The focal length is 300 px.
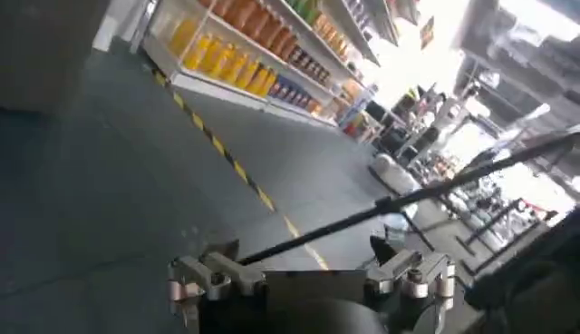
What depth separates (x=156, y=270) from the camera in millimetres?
694

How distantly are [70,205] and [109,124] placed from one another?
1.435 ft

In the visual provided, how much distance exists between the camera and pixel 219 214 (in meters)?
1.038

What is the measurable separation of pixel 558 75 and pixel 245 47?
5.823 m

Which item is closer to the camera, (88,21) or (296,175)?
(88,21)

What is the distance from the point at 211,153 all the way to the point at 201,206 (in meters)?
0.413

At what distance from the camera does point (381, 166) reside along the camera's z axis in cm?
358.9

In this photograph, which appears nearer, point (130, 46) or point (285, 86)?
point (130, 46)

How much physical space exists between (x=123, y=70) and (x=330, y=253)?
4.340 ft

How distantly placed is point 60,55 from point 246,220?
72.5 centimetres

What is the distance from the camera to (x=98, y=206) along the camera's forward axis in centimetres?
72.5

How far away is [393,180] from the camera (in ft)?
11.503

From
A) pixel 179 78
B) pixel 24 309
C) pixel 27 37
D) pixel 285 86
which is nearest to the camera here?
pixel 24 309

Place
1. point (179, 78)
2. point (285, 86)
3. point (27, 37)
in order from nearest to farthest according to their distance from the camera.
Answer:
point (27, 37), point (179, 78), point (285, 86)

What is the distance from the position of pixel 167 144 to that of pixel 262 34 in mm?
1206

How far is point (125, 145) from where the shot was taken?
3.250 feet

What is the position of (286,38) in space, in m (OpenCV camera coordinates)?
(-0.048, -0.967, 2.162)

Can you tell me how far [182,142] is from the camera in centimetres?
126.8

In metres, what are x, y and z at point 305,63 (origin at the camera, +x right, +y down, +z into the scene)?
(0.110, -0.959, 2.652)

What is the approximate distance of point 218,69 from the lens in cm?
190.3

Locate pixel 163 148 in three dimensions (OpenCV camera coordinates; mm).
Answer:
(-493, -92, 1135)

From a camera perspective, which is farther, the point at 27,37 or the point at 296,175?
the point at 296,175

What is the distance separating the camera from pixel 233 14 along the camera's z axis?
1765mm
